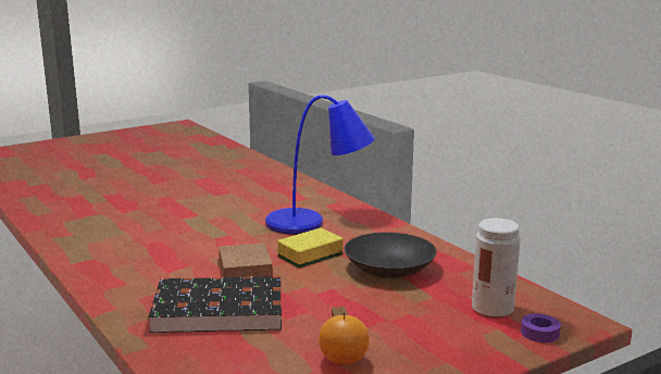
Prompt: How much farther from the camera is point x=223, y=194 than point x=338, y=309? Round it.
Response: 2 feet

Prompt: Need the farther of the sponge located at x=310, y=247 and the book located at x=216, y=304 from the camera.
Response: The sponge

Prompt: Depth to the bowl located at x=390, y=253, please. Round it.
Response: 5 feet

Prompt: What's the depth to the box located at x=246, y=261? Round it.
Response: 5 feet

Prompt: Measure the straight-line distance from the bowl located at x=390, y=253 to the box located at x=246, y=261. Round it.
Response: 1 foot

